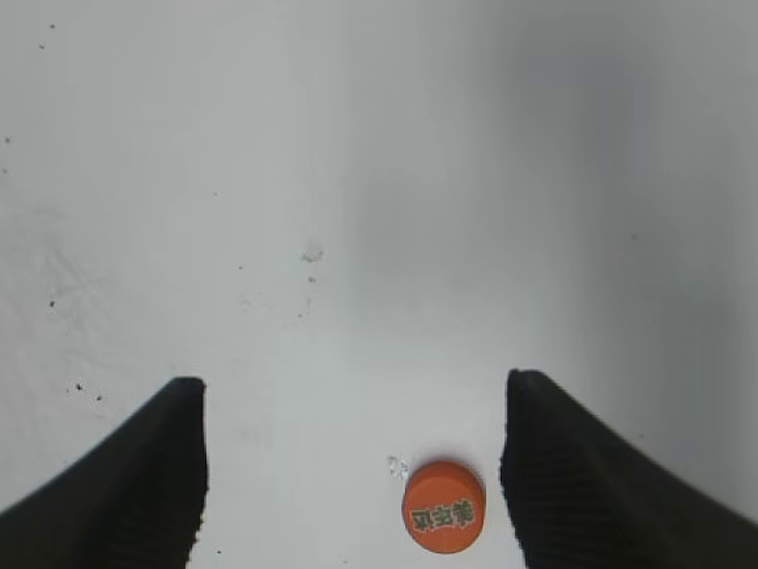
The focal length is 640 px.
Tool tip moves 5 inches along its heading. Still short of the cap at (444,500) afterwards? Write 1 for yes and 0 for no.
0
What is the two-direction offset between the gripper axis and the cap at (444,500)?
1.3 inches to the right, 3.4 inches down
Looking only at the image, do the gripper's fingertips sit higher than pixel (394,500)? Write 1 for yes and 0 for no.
1
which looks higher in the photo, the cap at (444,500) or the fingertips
the fingertips
